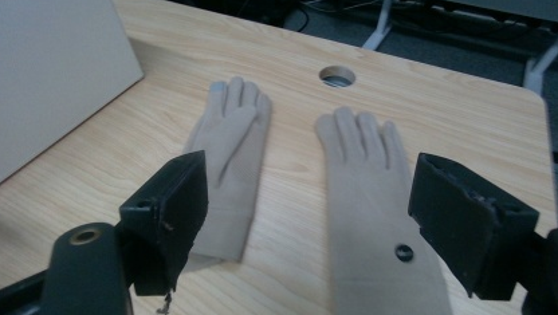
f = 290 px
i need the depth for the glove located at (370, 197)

25.6 cm

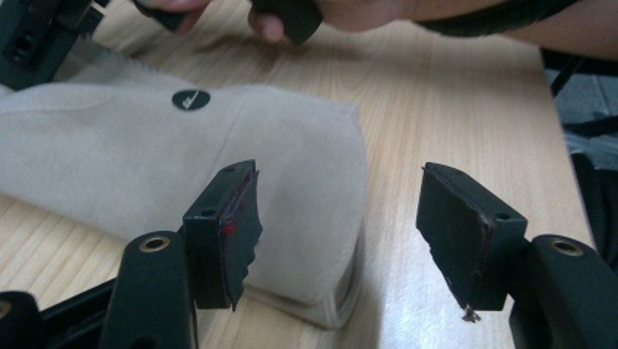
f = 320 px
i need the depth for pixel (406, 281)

12.5 cm

